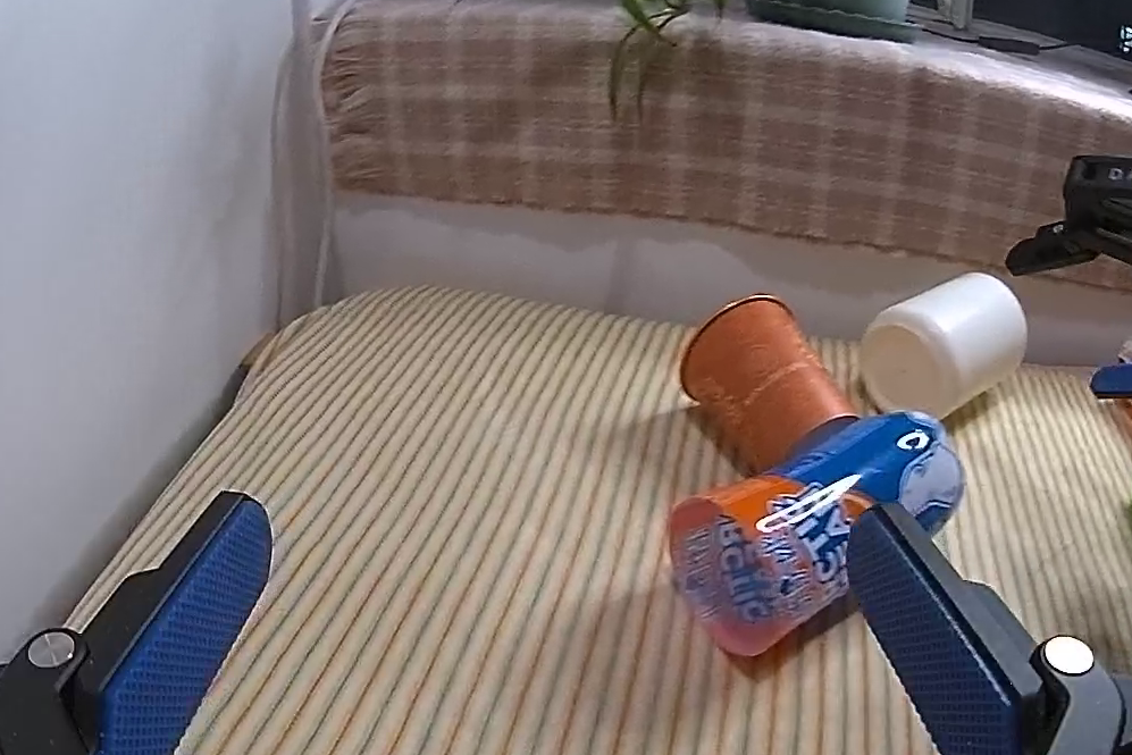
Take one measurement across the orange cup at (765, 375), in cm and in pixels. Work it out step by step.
Physical size ≈ 6.4 cm
Opposite edges: (703, 417), (811, 346)
Size in pixels = √((811 - 703)² + (417 - 346)²) = 129 px
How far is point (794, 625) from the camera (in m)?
0.215
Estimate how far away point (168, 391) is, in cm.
37.4
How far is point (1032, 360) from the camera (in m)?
0.431
